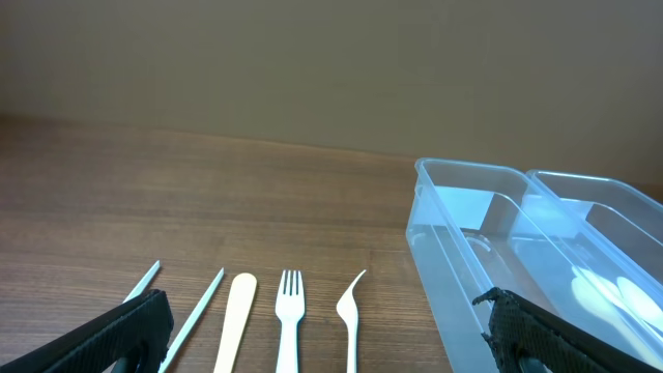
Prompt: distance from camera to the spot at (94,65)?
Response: about 21.4 in

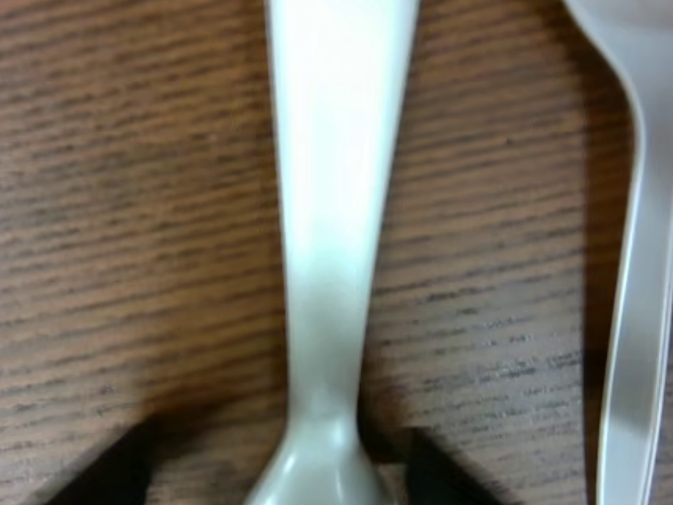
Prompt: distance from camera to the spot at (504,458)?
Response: about 4.2 in

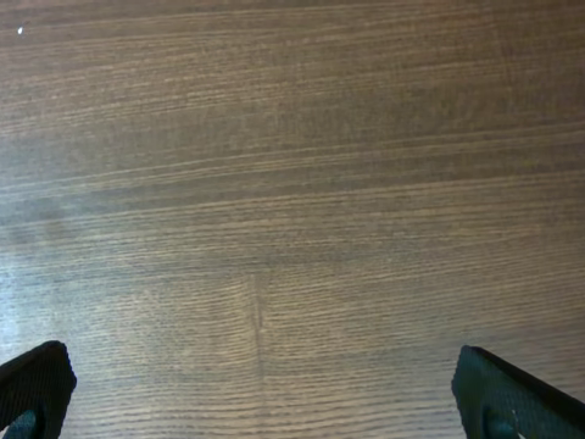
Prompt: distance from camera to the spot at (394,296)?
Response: about 8.9 in

